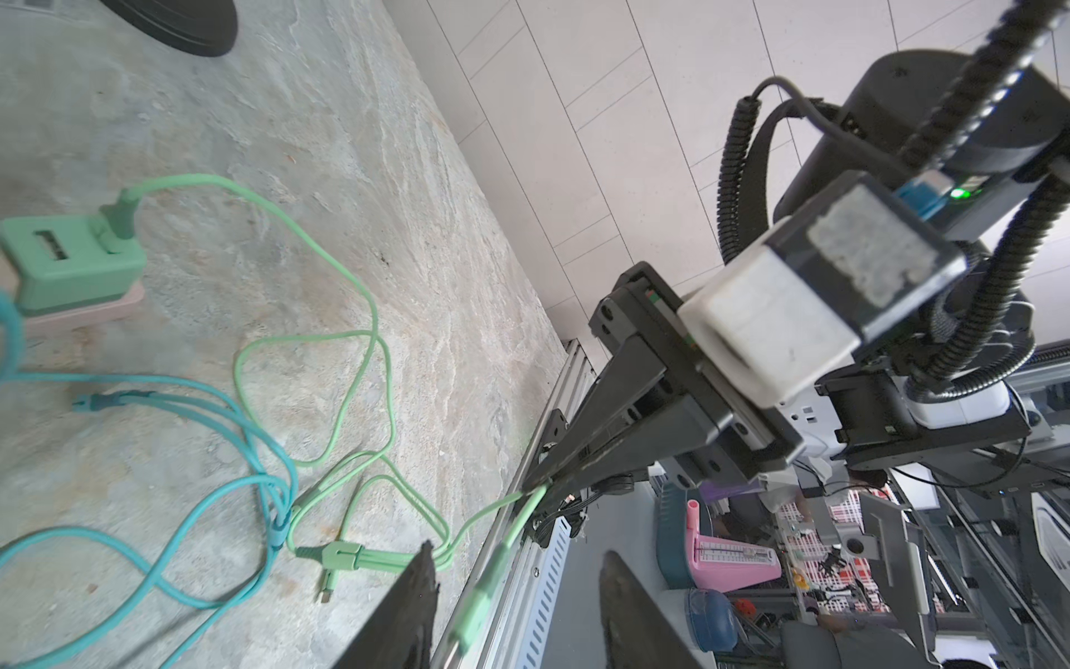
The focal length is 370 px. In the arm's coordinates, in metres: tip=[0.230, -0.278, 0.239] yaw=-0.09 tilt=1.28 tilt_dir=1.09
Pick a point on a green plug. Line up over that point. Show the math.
Green plug: pixel (79, 258)
Where the gripper would land: (201, 604)
Gap right in the image ~ -0.114 m
Gap up in the image ~ 0.111 m
Image right, in the arm's axes = (cos(yaw), sin(yaw)) = (cos(-0.09), sin(-0.09)) = (0.996, -0.090)
Image up, in the arm's axes = (-sin(yaw), cos(yaw)) = (0.090, 0.996)
Move = gap right * image right + gap up * image up = -0.114 * (0.996, -0.090) + 0.111 * (0.090, 0.996) = (-0.104, 0.121) m
Target = tip + move = (0.230, -0.278) + (-0.104, 0.121) = (0.126, -0.157) m
Distance to move = sqrt((-0.104)**2 + 0.121**2) = 0.160 m
Lined up already (within 0.02 m)? 0.160 >= 0.02, so no
